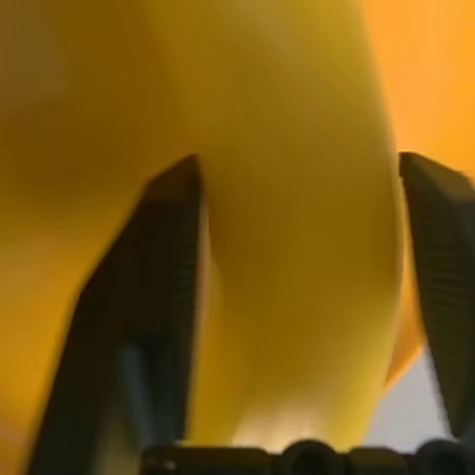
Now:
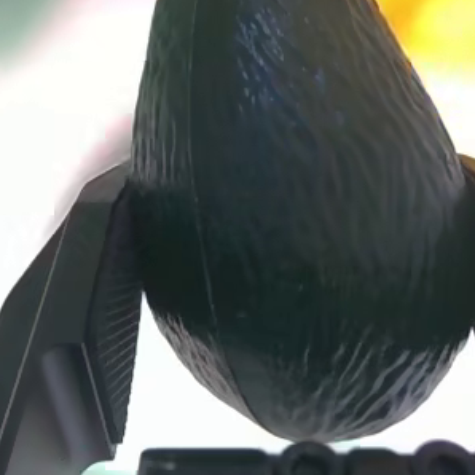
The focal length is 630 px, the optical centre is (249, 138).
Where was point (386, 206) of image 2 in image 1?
moved
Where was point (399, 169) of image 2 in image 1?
moved
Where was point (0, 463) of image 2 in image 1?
on the gripper
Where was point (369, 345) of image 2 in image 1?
moved
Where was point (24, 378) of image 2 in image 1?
on the gripper
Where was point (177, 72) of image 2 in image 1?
moved
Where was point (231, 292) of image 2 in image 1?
moved
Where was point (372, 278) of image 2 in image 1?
moved
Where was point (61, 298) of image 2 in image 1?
on the gripper
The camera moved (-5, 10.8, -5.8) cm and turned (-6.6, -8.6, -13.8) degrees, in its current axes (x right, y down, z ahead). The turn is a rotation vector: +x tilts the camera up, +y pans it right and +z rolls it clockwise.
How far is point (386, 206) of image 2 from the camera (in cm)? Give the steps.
Match in image 1: it moved, so can't triangulate
Depth by eye ≈ 9.8 cm
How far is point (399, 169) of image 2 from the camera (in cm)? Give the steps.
Match in image 1: it moved, so can't triangulate
Depth by eye ≈ 10.0 cm
